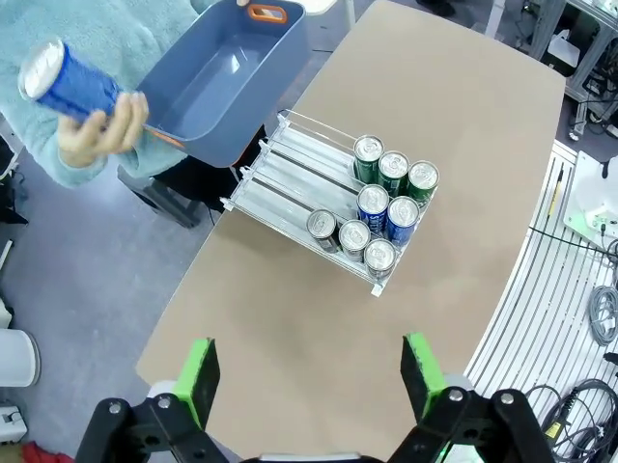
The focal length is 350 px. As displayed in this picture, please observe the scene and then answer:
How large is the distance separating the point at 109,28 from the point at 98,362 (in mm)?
1802

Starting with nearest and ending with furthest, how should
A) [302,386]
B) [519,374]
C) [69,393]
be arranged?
[302,386], [519,374], [69,393]

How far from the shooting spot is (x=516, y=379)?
26.49 inches

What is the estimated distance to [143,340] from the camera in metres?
1.611

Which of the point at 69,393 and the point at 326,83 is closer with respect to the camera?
the point at 326,83

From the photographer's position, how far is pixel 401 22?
31.96 inches

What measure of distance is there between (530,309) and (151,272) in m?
1.699

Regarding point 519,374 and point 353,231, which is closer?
point 353,231

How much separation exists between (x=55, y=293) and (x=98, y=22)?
1992 mm

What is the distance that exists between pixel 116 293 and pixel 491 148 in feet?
6.133

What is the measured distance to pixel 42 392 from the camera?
5.266 feet

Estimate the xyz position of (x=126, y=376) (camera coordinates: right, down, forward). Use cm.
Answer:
(-98.3, 76.4, 156.8)

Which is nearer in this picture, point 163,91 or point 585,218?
point 163,91

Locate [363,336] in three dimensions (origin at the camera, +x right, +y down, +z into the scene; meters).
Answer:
(0.102, 0.194, 0.635)

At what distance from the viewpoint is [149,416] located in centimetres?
9.1

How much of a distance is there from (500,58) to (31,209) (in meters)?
2.892

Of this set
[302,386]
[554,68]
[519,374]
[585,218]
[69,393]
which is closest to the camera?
[302,386]

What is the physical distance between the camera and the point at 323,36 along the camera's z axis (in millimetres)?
1960

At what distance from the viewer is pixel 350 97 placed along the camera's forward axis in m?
0.768

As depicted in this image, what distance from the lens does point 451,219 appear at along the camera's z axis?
663mm

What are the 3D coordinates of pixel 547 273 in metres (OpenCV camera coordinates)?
(0.590, 0.098, 0.720)

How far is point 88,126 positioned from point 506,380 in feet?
3.024

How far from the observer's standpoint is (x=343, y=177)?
2.351 feet
